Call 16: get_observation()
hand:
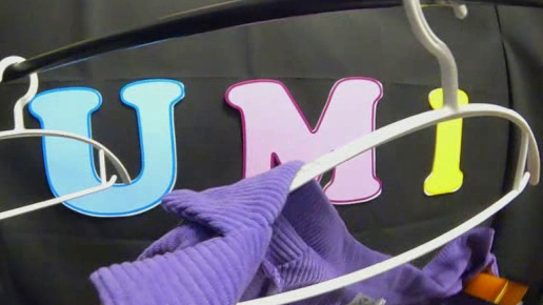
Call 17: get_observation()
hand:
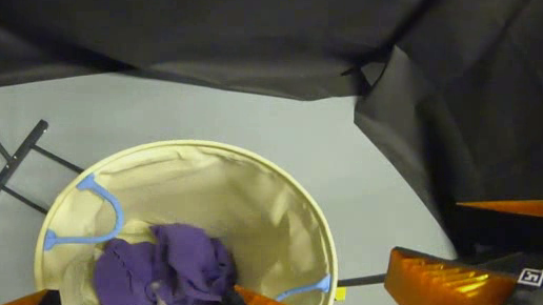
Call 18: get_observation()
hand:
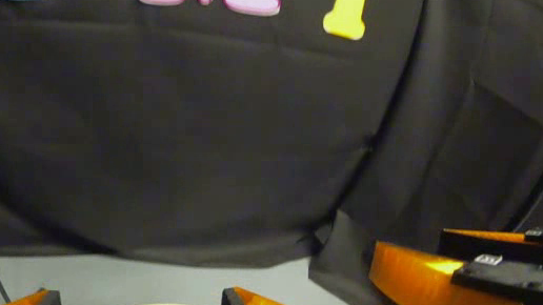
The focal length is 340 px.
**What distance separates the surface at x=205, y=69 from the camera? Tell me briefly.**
It's about 0.787m away.

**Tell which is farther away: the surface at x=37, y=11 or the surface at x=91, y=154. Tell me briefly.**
I think the surface at x=91, y=154.

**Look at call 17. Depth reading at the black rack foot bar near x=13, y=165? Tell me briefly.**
I'd estimate 0.735m.

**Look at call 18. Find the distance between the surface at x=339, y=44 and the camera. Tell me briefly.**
Roughly 0.904m from the viewpoint.

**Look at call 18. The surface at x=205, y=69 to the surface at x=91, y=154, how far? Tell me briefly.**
About 0.396m, straight-line.

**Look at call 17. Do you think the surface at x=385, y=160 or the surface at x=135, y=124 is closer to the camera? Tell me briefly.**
Going with the surface at x=135, y=124.

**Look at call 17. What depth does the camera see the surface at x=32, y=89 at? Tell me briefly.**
I'd say 0.861m.

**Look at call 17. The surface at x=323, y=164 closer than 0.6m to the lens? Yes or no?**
No

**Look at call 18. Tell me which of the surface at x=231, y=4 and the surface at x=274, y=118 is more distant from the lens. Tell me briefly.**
That would be the surface at x=274, y=118.

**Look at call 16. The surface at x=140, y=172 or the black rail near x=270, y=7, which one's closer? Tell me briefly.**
Closer: the black rail near x=270, y=7

